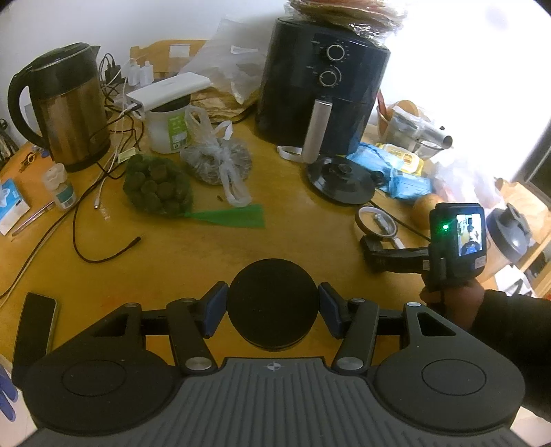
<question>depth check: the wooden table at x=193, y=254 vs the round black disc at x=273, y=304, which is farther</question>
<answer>The wooden table</answer>
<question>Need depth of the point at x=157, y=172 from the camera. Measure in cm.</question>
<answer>35.9 centimetres</answer>
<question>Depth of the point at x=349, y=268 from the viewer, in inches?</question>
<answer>14.9 inches</answer>
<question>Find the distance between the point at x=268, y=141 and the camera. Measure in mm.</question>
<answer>528 millimetres</answer>
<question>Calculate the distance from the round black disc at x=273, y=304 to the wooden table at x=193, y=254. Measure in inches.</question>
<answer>9.8 inches</answer>
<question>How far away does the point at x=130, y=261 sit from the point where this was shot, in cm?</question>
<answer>31.8 centimetres</answer>
